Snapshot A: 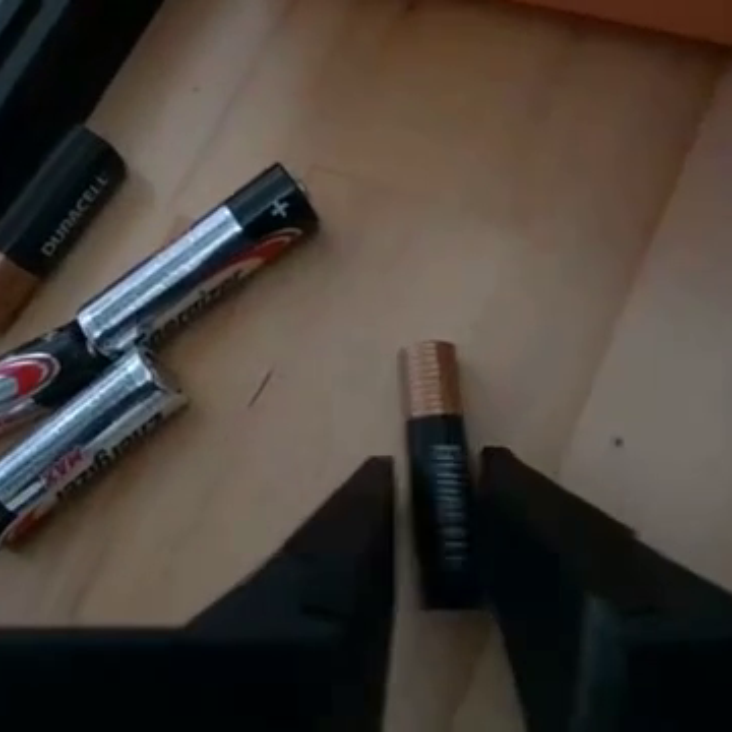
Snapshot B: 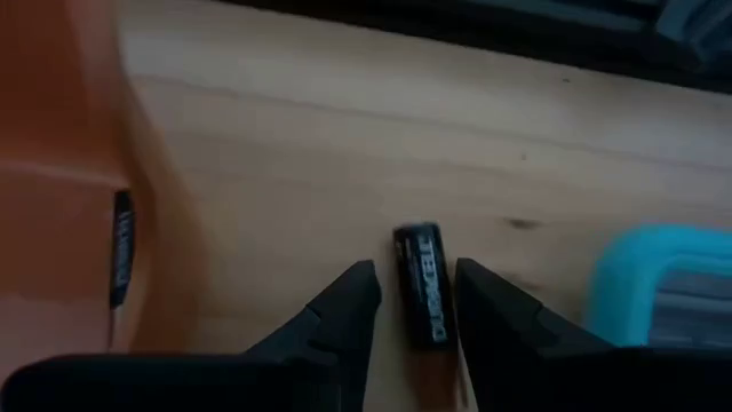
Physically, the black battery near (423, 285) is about 0.032 m in length.
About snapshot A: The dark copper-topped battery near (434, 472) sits 0.101 m from the camera.
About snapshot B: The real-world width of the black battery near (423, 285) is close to 0.013 m.
